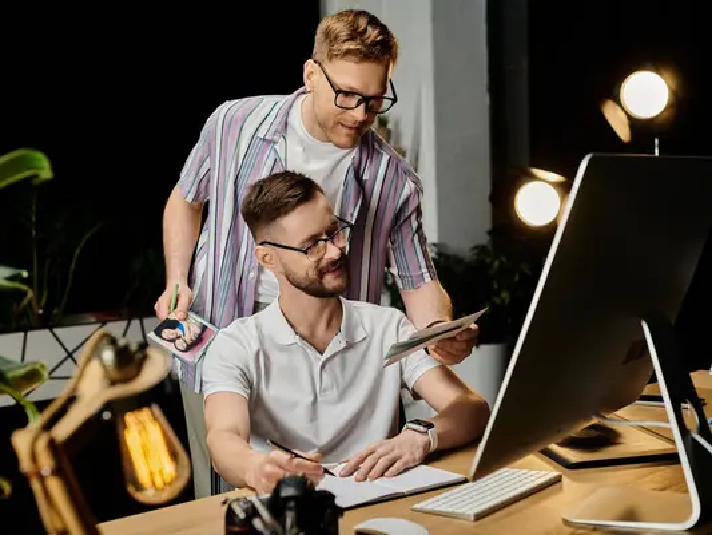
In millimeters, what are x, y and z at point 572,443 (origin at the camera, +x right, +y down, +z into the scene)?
(398, 323, 1793)

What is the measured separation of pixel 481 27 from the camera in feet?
14.7

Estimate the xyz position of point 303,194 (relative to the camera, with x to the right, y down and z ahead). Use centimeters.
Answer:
(-11, -16, 214)

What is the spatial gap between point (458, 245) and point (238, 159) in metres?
2.18

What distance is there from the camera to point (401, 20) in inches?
175

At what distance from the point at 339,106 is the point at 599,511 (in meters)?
1.14

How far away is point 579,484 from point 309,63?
120 centimetres

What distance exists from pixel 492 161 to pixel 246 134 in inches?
101

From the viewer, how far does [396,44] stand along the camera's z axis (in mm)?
2275

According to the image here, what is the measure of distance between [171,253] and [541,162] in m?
2.69

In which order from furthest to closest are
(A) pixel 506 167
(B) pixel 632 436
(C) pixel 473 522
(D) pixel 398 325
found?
(A) pixel 506 167 > (D) pixel 398 325 > (B) pixel 632 436 > (C) pixel 473 522

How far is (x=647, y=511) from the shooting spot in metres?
1.42

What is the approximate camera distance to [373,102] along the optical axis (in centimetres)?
223

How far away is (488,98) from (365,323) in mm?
2578

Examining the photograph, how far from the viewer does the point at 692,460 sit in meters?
1.36

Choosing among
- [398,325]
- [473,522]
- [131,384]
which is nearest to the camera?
[131,384]

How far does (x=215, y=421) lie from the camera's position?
6.13ft

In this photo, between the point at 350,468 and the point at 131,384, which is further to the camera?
the point at 350,468

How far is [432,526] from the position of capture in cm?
139

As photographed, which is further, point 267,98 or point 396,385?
point 267,98

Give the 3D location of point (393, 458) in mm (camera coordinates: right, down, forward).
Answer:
(64, 325, 1662)

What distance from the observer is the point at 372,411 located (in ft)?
7.03

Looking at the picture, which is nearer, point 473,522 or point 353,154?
point 473,522
